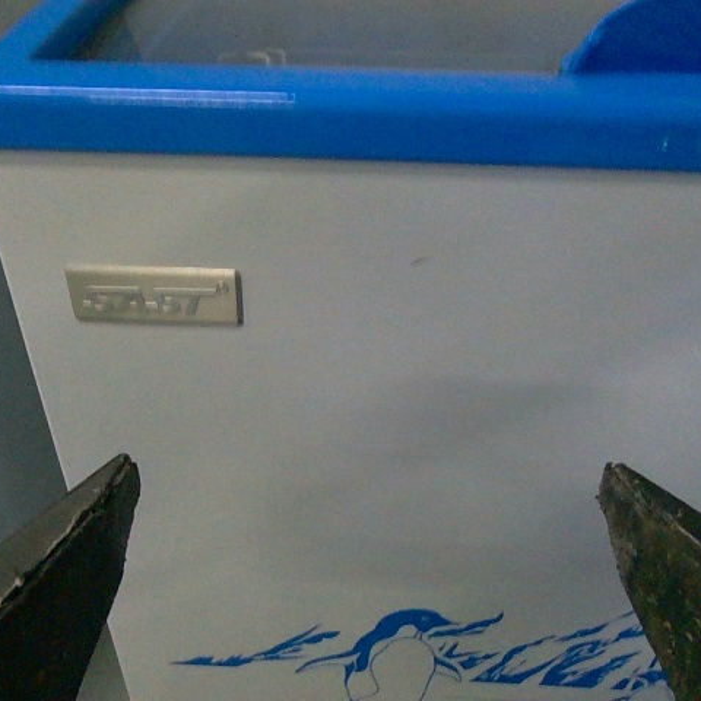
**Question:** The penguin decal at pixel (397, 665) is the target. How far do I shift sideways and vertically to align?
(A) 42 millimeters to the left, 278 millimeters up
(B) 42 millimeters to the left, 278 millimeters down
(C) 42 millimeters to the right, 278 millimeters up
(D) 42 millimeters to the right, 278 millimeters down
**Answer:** D

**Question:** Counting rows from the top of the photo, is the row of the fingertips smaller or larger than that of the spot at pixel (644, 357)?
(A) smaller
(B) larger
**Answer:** B

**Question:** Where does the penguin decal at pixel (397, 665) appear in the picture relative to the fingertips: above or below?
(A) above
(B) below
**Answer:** B

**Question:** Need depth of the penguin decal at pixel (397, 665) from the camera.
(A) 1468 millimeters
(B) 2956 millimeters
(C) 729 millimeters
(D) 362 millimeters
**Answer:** D

